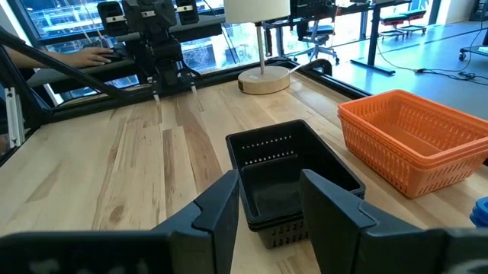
the black basket near <277, 149> left/right of gripper:
right
lateral correction for the orange basket near <419, 141>:
right: 24.2 cm
TCP advance needed to reach the black basket near <277, 149>:
23.9 cm
the orange basket near <419, 141> distance to camera:
36.3 cm
